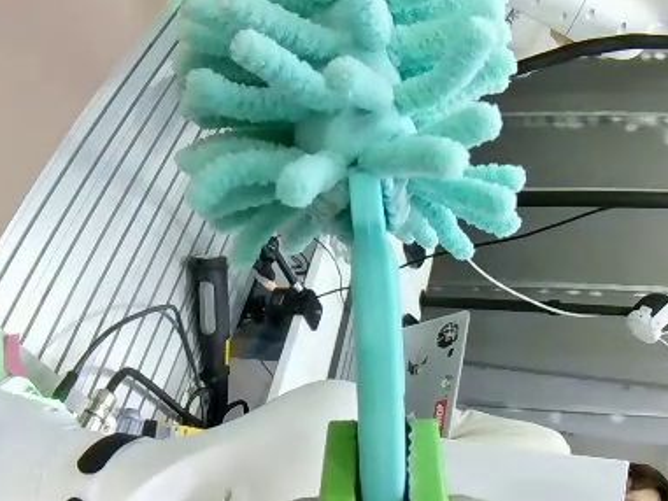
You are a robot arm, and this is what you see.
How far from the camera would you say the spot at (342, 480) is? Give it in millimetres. 117 millimetres
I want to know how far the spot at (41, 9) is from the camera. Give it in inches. 16.4 inches
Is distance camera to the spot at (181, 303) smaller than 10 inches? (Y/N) N
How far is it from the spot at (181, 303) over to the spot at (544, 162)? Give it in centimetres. 308.1 centimetres
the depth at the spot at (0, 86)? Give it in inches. 15.3 inches
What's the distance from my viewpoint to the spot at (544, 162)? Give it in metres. 3.502 metres
